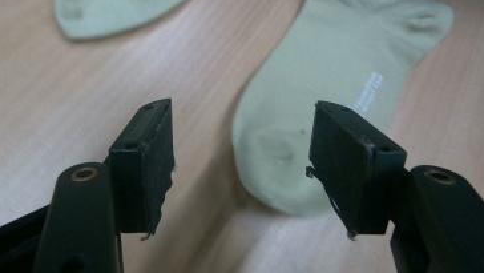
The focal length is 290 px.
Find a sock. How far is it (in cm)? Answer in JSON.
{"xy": [368, 27], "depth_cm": 18.7}
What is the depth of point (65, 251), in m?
0.048
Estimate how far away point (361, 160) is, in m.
0.074
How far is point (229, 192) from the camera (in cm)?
13.9
